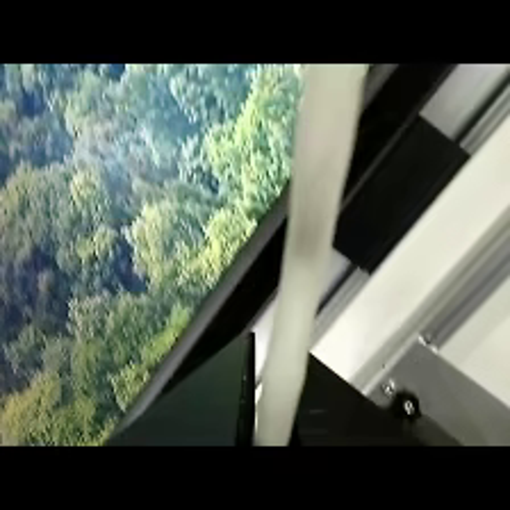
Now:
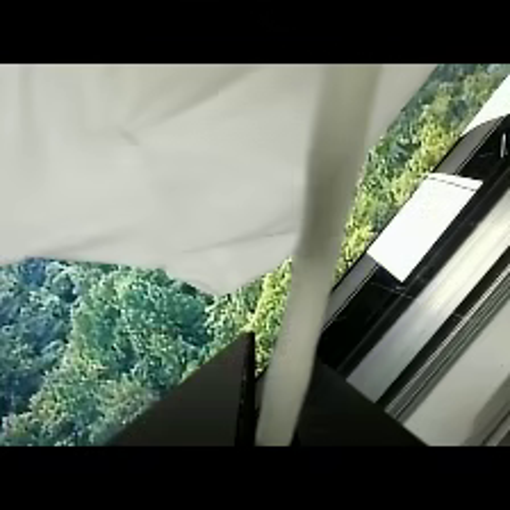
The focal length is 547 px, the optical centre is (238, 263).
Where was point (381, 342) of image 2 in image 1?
out of view
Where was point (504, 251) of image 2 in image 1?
out of view
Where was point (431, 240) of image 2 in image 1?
out of view
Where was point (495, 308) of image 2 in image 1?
out of view
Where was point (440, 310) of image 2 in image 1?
out of view
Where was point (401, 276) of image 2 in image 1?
out of view
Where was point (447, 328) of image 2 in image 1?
out of view
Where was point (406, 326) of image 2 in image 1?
out of view
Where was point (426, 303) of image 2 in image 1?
out of view
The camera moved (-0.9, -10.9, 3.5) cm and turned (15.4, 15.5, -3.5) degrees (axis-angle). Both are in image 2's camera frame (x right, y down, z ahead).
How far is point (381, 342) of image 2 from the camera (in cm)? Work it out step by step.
In image 1: out of view, so can't triangulate
Estimated depth ≈ 37.4 cm
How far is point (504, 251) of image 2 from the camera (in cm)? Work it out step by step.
In image 1: out of view, so can't triangulate
Estimated depth ≈ 37.4 cm
